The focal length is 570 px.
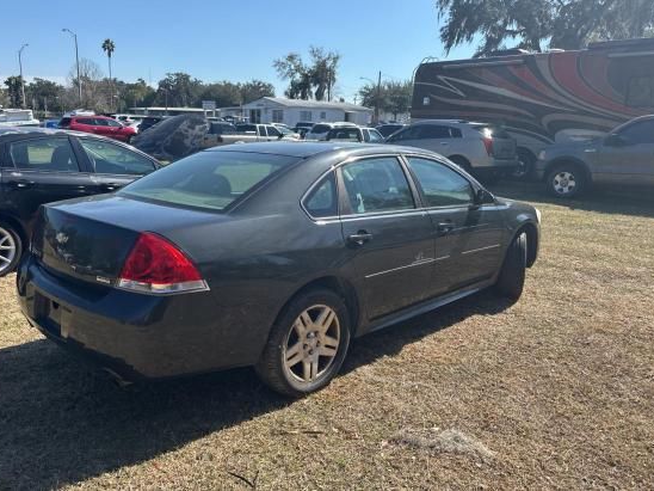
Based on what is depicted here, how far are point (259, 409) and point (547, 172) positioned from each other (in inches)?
460

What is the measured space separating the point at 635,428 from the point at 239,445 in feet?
7.45

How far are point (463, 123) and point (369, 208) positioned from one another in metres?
11.4

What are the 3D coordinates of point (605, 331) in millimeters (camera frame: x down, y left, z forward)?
(714, -2314, 4817)

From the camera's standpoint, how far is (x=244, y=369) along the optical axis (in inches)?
150

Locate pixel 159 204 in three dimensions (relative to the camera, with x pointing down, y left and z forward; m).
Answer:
(-0.24, 1.00, 3.37)

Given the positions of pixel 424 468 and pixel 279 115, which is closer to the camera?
pixel 424 468

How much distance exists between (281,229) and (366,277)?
77 centimetres

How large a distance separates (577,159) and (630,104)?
2.68m

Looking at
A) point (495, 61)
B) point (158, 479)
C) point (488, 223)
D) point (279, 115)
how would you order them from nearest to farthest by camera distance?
point (158, 479), point (488, 223), point (495, 61), point (279, 115)

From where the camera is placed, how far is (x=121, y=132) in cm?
3006

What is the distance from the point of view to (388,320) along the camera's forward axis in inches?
159

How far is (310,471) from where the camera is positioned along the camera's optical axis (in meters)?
2.81

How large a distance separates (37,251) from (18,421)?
3.21 ft

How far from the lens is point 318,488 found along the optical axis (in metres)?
2.68

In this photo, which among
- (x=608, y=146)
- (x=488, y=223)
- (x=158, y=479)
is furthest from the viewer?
(x=608, y=146)

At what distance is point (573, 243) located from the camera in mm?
8201

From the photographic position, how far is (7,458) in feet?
9.02

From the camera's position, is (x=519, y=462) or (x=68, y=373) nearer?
(x=519, y=462)

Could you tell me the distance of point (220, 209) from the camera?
320 cm

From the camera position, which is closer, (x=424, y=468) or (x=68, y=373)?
(x=424, y=468)

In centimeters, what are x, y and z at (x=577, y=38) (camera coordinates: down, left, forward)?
(-1200, -1451, 3360)

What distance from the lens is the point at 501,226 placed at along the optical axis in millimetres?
5082
